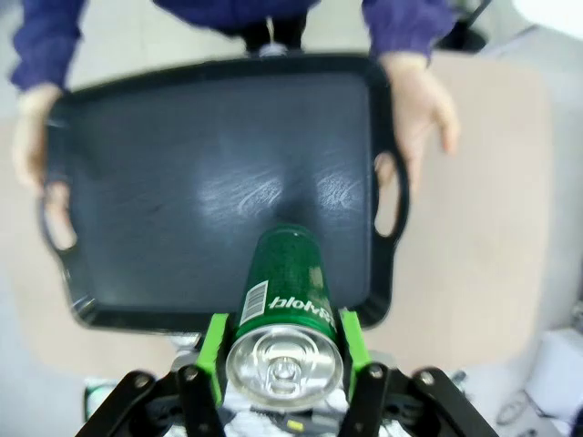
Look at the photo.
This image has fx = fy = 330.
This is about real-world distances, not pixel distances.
[request] Distance from pixel (570,179) to pixel (516,254)?
[reply] 141.5 cm.
[request] Distance from pixel (509,45) to pixel (116,320)?
[reply] 126.8 cm.
[request] Distance from pixel (47,392) to pixel (249,418)?
[reply] 200.4 cm.
[request] Report the depth value at pixel (116,320).
[reply] 36.4 cm.
[request] Compare the depth of pixel (47,392) and pixel (249,418). Which is farther?
[reply] Pixel (47,392).
[request] Which one is farther, camera-wise: pixel (533,393) or pixel (509,45)?
[reply] Pixel (533,393).
[request] pixel (570,179) vs pixel (516,254), which is further away
[reply] Pixel (570,179).
